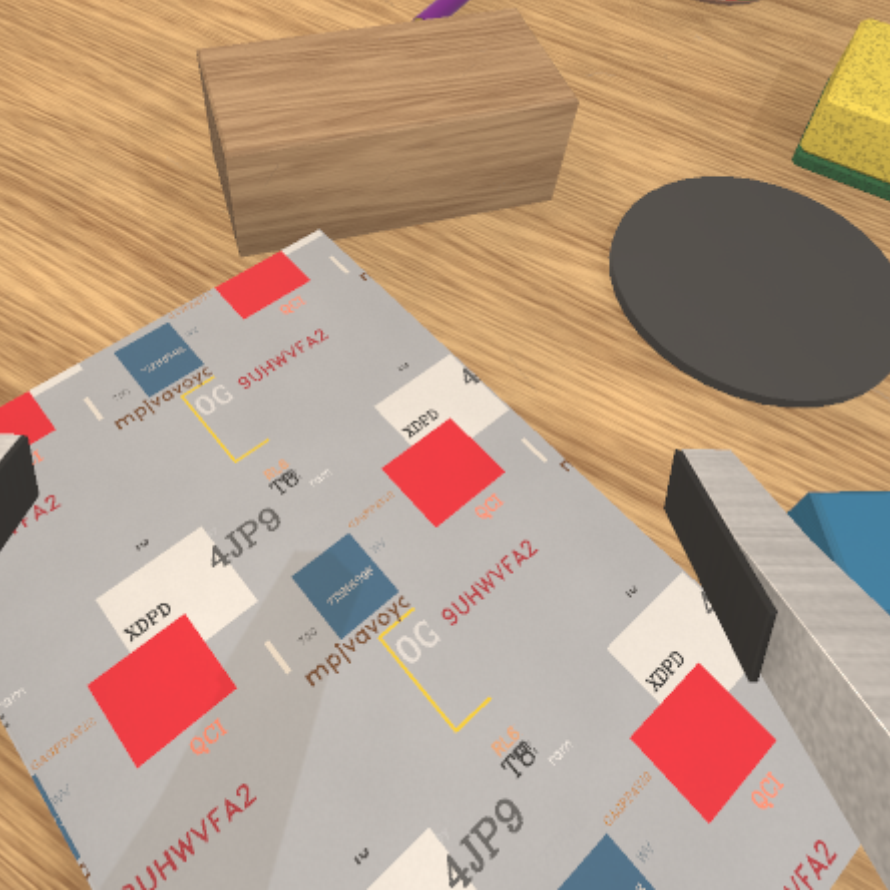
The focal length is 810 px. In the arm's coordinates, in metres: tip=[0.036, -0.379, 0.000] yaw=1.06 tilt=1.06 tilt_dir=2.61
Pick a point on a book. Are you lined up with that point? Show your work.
Book: at (359, 626)
Going straight down, the gripper lands at: (347, 629)
Offset right in the picture: about 0.003 m
Offset up in the picture: about 0.001 m
Picture right, in the arm's axes = (cos(yaw), sin(yaw)) = (cos(1.06), sin(1.06)) = (0.489, 0.872)
Picture up, in the arm's axes = (-sin(yaw), cos(yaw)) = (-0.872, 0.489)
Move = offset right * picture right + offset up * picture up = 0.003 * (0.489, 0.872) + 0.001 * (-0.872, 0.489) = (0.001, 0.003) m
Target = tip + move = (0.036, -0.379) + (0.001, 0.003) = (0.037, -0.376) m
Distance to move = sqrt(0.001^2 + 0.003^2) = 0.003 m
Lined up (within 0.02 m)? 0.003 < 0.02, so yes
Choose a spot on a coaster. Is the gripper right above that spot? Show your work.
Coaster: at (760, 291)
Going straight down, the gripper lands at: (347, 629)
Offset right in the picture: about 0.125 m
Offset up in the picture: about 0.115 m
Picture right, in the arm's axes = (cos(yaw), sin(yaw)) = (cos(1.06), sin(1.06)) = (0.489, 0.872)
Picture up, in the arm's axes = (-sin(yaw), cos(yaw)) = (-0.872, 0.489)
Move = offset right * picture right + offset up * picture up = 0.125 * (0.489, 0.872) + 0.115 * (-0.872, 0.489) = (-0.039, 0.165) m
Target = tip + move = (0.036, -0.379) + (-0.039, 0.165) = (-0.003, -0.214) m
Distance to move = sqrt((-0.039)^2 + 0.165^2) = 0.170 m
Lined up (within 0.02 m)? 0.170 >= 0.02, so no
